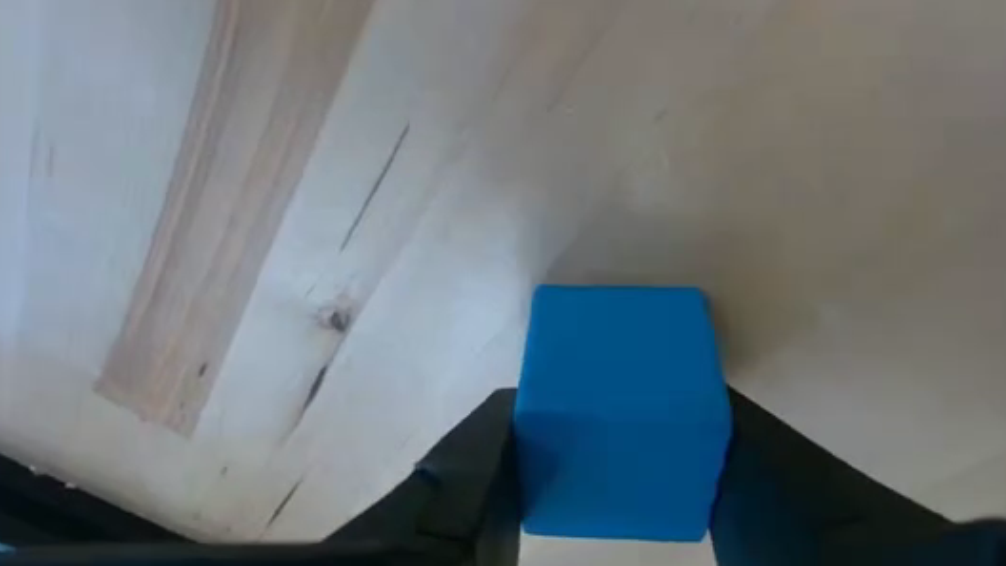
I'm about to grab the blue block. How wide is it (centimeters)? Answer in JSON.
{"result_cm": 2.9}

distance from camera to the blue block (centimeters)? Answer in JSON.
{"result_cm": 8.3}

